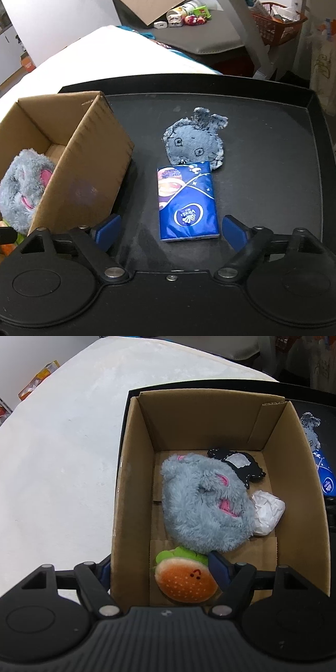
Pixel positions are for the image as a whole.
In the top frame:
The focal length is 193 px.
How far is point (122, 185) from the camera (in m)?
0.210
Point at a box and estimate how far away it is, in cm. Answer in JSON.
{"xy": [94, 165], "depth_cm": 14.5}
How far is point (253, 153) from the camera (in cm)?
20.1
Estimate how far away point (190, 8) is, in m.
0.520
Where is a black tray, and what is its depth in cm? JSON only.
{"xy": [296, 129], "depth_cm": 20.6}
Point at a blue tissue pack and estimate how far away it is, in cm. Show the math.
Position in the image: (187, 201)
Endpoints: (184, 163), (190, 239)
Apparent span = √((190 − 184)² + (239 − 163)²) = 76 px
Physical span ≈ 7.0 cm
Distance = focal length × physical span ÷ apparent span = 193 × 7.0 ÷ 76 = 17.8 cm
